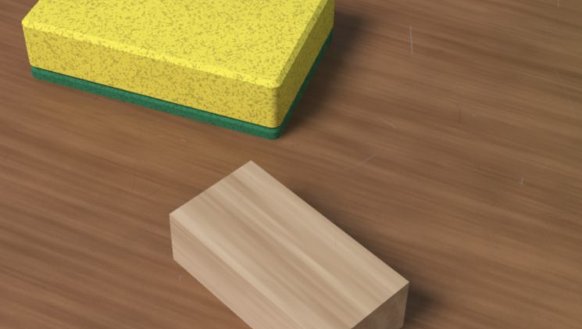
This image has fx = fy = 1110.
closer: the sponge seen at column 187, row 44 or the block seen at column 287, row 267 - the block
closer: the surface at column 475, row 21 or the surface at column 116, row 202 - the surface at column 116, row 202
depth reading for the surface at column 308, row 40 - 0.459 meters
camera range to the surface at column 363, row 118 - 0.466 meters
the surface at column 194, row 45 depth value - 0.448 meters
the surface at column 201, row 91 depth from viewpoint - 0.449 meters
